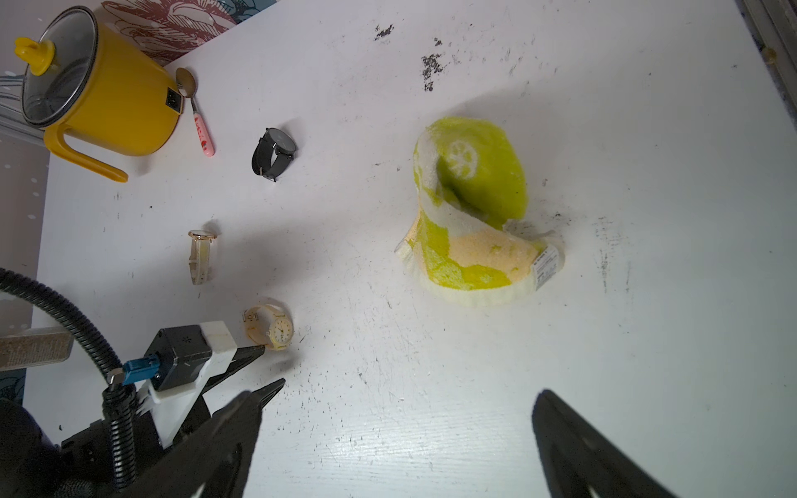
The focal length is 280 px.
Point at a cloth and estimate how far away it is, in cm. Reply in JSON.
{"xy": [480, 267], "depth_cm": 21.6}
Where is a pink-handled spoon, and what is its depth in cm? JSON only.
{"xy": [187, 84], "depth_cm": 47.6}
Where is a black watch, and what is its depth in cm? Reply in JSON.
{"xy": [278, 144], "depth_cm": 36.3}
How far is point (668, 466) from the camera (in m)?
0.228
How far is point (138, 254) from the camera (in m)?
0.468
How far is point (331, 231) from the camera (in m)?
0.359
